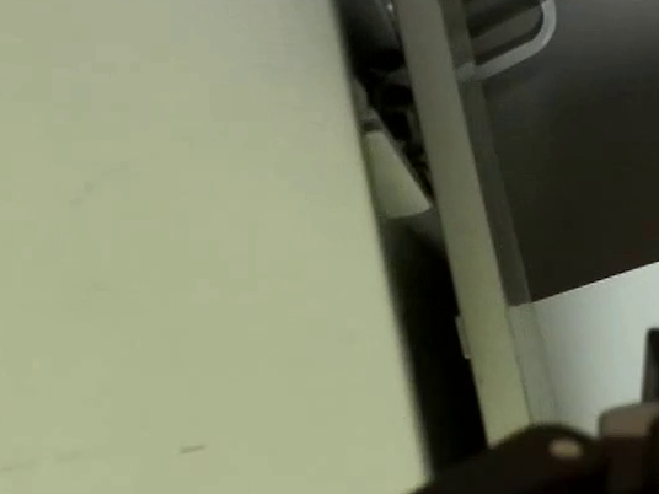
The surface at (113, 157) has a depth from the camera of 19 cm.
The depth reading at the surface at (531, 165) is 130 cm.
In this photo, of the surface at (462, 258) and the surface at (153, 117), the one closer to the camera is the surface at (153, 117).
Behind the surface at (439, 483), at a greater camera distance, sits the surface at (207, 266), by 7 cm.
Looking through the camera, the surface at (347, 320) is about 17 cm away.
